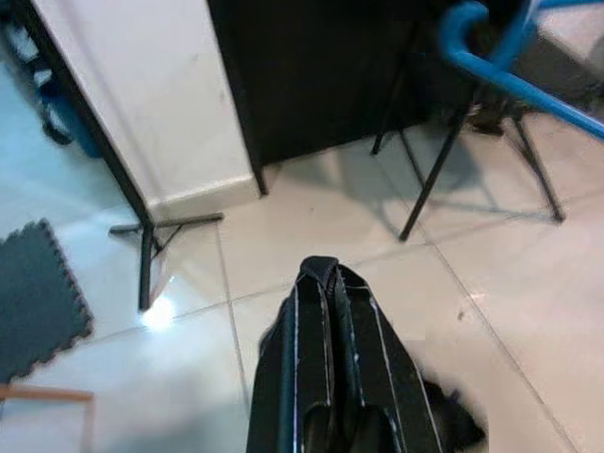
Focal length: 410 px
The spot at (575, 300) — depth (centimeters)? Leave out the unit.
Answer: 95.3
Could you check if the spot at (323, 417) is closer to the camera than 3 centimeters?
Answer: Nope.
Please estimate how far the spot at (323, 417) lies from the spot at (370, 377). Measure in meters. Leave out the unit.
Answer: 0.010
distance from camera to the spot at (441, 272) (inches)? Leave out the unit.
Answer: 40.9
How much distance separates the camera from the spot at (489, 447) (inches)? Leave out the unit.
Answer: 31.4
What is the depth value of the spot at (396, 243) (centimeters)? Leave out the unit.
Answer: 111.5
